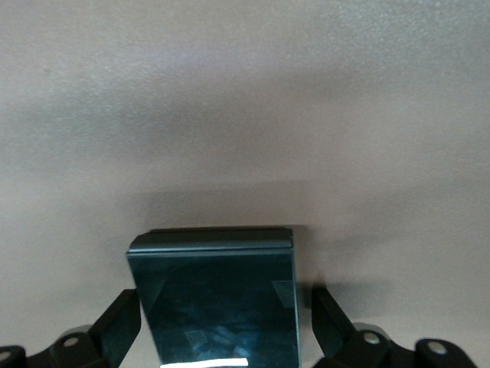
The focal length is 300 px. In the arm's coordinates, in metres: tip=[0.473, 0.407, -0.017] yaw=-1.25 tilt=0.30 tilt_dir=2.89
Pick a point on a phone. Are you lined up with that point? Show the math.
Phone: at (219, 299)
Where the gripper would land: (227, 293)
Offset right in the picture ≈ 0.003 m
Offset up in the picture ≈ 0.022 m, ignoring height (the point only appears below the landing spot because of the viewpoint)
Picture right, in the arm's axes = (cos(yaw), sin(yaw)) = (cos(-1.25), sin(-1.25)) = (0.315, -0.949)
Picture up, in the arm's axes = (-sin(yaw), cos(yaw)) = (0.949, 0.315)
Move = offset right × picture right + offset up × picture up = 0.003 × (0.315, -0.949) + 0.022 × (0.949, 0.315) = (0.022, 0.004) m
Goal = tip + move = (0.473, 0.407) + (0.022, 0.004) = (0.495, 0.411) m
Distance to move = √(0.022² + 0.004²) = 0.022 m
Lined up (within 0.02 m)? 0.022 ≥ 0.02, so no
